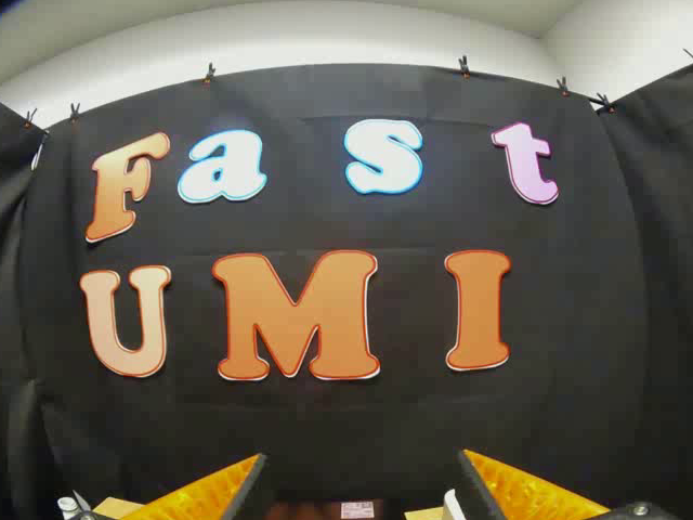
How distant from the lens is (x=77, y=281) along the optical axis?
29.35 inches

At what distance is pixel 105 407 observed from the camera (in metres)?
0.676

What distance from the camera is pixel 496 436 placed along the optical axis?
0.658 metres

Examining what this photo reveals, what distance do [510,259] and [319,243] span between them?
1.406 ft

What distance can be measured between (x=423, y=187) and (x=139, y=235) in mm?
685

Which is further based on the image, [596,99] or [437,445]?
[596,99]

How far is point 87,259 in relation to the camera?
2.478 ft

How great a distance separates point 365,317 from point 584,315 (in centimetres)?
54.4

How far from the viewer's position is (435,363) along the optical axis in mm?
695

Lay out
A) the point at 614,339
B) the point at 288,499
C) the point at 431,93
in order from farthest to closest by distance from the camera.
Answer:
1. the point at 431,93
2. the point at 614,339
3. the point at 288,499

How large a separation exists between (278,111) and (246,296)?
55.4cm

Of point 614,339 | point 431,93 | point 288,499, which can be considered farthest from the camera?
point 431,93

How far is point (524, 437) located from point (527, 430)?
0.020m

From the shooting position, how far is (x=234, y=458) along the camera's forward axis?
0.647 metres

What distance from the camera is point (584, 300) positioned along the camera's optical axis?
0.729 meters

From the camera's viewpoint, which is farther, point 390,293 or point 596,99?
point 596,99

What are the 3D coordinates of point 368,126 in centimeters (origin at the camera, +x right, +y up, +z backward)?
(5.2, 39.0, -83.7)

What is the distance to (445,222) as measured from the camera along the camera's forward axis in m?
0.766

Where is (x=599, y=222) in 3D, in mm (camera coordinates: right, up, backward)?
(672, 146, -778)

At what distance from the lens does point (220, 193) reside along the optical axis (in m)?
0.783

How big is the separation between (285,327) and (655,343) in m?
0.980

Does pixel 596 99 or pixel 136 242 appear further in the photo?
pixel 596 99

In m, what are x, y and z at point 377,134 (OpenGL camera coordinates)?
(0.072, 0.358, -0.829)
